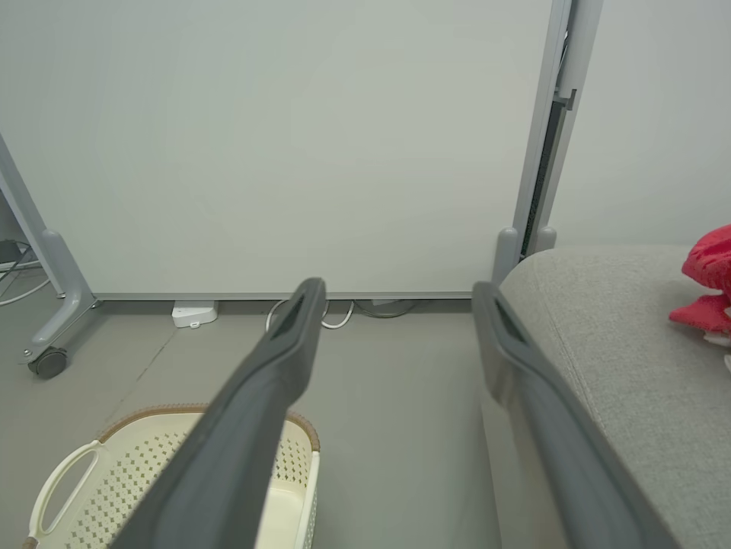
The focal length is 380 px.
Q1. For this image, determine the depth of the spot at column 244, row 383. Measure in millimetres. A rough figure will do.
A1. 75 mm

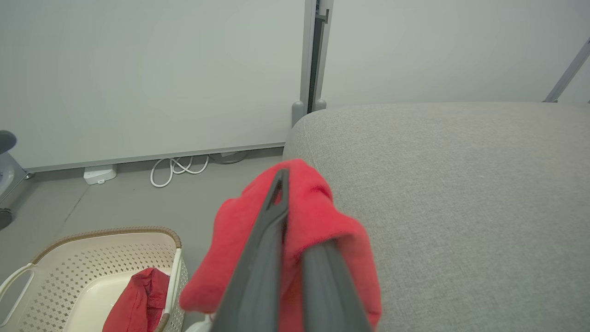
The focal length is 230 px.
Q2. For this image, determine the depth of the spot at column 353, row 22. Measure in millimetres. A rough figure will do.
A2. 615 mm

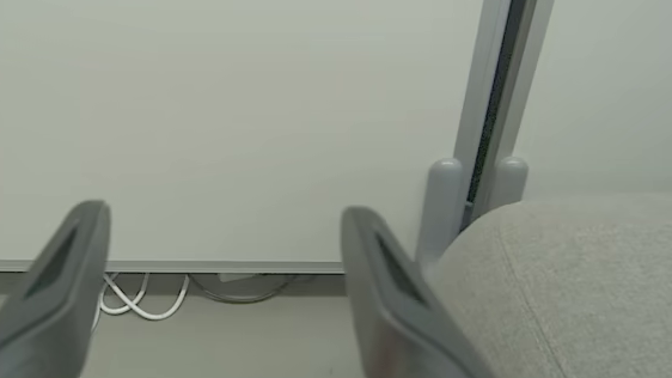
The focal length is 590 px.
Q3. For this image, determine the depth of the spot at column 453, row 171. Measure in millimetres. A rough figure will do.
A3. 755 mm

